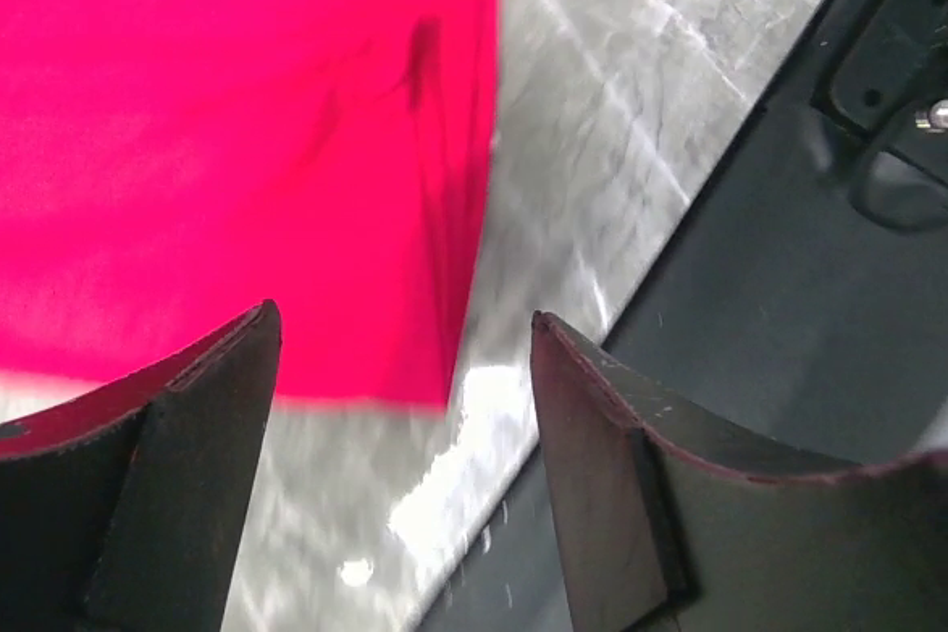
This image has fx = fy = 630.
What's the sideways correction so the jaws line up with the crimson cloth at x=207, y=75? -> 7.3 cm left
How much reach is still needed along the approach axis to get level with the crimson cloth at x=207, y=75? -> ~10.5 cm
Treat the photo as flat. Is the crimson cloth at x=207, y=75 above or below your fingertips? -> above
